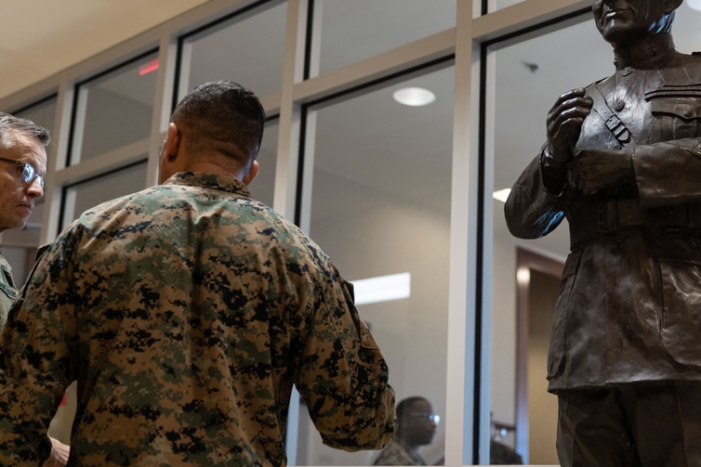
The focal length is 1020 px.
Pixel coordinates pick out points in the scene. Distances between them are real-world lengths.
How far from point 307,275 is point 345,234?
123 inches

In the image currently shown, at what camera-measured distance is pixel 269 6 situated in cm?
530

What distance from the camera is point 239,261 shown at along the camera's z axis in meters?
1.55

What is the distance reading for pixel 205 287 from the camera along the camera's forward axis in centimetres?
153

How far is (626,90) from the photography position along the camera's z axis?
2459 millimetres

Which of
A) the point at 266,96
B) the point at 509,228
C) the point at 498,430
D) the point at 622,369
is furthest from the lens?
the point at 266,96

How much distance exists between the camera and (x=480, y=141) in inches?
161

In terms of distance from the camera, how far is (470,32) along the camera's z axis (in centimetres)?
413

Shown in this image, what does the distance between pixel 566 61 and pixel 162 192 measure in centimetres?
273

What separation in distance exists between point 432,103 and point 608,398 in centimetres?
239

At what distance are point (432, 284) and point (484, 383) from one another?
599 mm

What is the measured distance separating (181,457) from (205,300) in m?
0.24

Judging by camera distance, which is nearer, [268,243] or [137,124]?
[268,243]

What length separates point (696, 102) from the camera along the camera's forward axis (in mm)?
2354

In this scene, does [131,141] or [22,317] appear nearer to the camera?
[22,317]

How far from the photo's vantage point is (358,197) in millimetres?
4704

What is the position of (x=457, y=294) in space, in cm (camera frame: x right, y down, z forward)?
(41, 23, 385)

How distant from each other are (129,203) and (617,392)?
124 centimetres

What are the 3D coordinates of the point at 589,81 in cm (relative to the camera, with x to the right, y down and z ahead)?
(91, -58, 391)

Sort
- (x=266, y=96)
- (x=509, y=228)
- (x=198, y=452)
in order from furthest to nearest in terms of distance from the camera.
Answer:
(x=266, y=96) > (x=509, y=228) > (x=198, y=452)

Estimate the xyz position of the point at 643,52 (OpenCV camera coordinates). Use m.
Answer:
(0.71, -0.44, 2.48)

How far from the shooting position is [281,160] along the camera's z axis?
4.72 m

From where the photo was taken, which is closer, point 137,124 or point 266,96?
point 266,96
